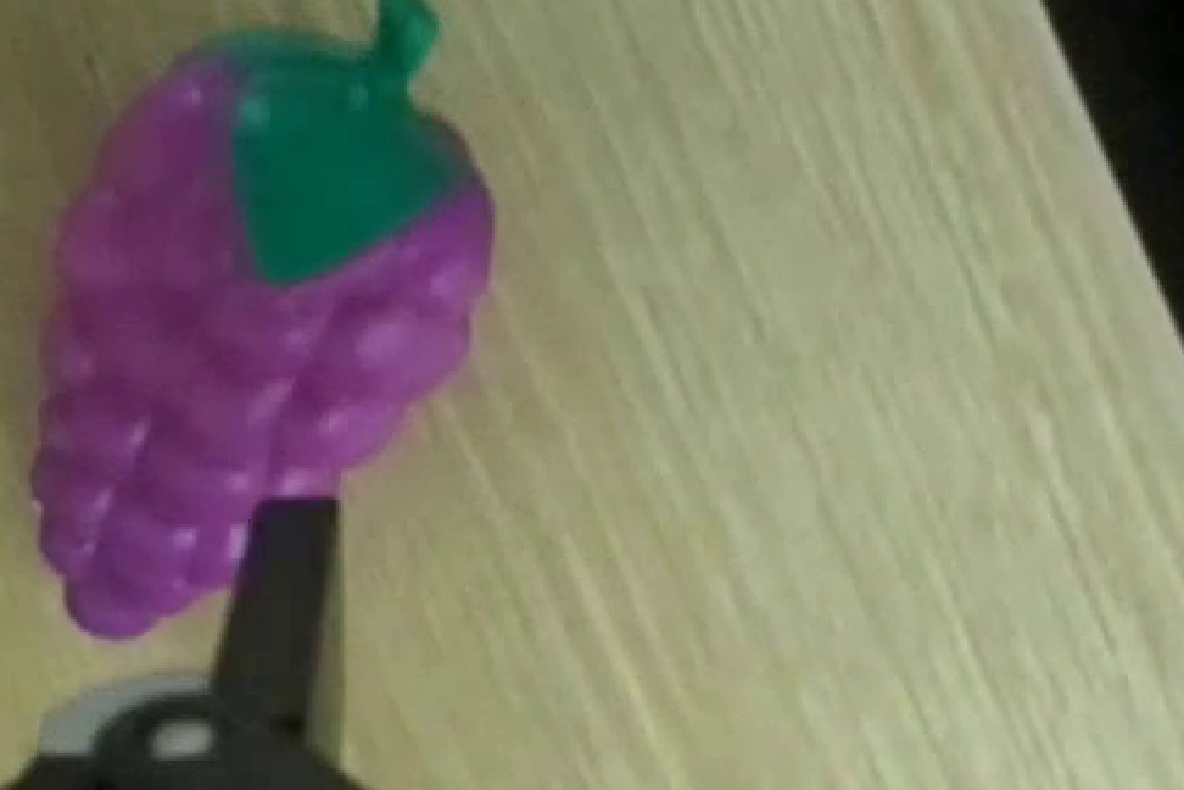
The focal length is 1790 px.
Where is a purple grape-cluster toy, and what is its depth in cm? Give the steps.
Position in the image: (271, 262)
Edges: (103, 144), (373, 452)
Size in the image = sqrt((373 - 103)**2 + (452 - 144)**2) = 410 px
Real size ~ 4.6 cm
Distance from the camera = focal length * real size / size in the image = 1790 * 4.6 / 410 = 20.1 cm
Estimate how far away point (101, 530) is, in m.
0.215
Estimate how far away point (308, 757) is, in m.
0.114
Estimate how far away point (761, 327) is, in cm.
22.6
